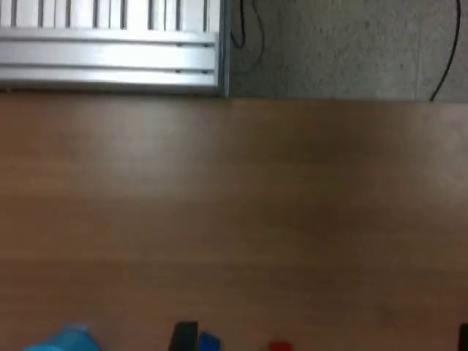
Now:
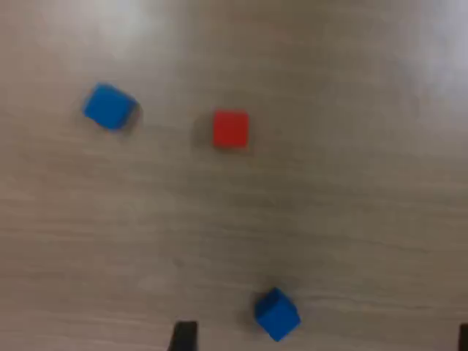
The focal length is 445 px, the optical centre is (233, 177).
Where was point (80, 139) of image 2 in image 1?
out of view
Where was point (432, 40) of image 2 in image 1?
[400, 296]
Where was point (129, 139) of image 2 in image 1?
out of view
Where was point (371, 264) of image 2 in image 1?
out of view
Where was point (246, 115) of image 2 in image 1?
out of view
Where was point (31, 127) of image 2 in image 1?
out of view
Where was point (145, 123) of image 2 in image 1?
out of view
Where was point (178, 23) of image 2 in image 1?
[244, 297]
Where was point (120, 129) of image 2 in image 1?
out of view
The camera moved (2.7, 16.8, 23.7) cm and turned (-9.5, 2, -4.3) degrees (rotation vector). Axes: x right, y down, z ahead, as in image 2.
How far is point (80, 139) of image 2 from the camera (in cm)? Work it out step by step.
Same point in image 1: out of view, so can't triangulate
Estimated depth ≈ 34.4 cm
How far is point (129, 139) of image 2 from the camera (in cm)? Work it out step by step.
Same point in image 1: out of view, so can't triangulate
Estimated depth ≈ 34.4 cm
